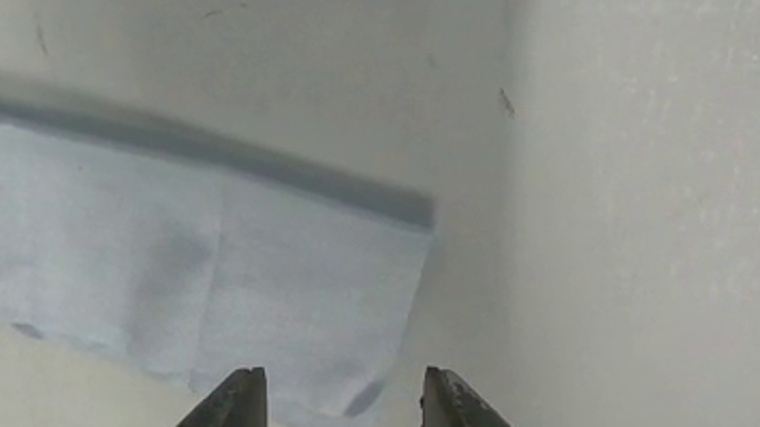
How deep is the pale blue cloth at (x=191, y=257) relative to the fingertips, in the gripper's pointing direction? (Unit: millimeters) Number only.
64
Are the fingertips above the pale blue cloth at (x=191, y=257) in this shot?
no
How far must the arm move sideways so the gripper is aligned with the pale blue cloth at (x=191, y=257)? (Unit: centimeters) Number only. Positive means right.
-4.0
